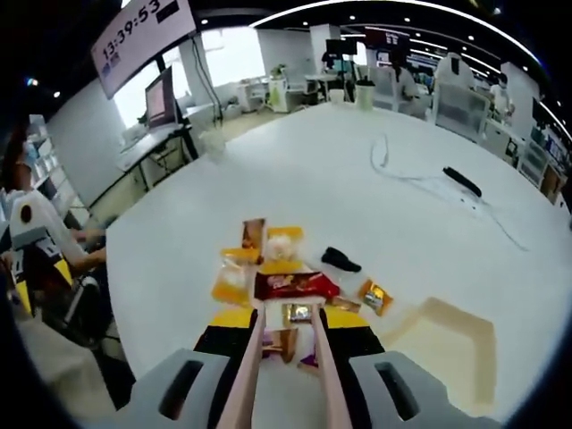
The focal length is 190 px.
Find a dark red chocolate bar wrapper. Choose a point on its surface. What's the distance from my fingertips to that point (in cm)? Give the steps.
Where the fingertips would meet: at (305, 298), depth ~ 12.8 cm
Dark red chocolate bar wrapper: at (271, 286), depth ~ 20.7 cm
Ahead = object depth - fingertip depth = 20.7 - 12.8 = 7.9 cm
Right of the fingertips ~ -3.2 cm
Down from the fingertips ~ 1.9 cm
Total distance = sqrt(ahead**2 + right**2 + down**2) = sqrt(7.9**2 + (-3.2)**2 + 1.9**2) = 8.7 cm
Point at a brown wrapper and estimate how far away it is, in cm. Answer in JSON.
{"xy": [295, 313], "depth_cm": 19.1}
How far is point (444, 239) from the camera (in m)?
0.220
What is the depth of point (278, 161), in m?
0.430
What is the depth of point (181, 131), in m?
0.552
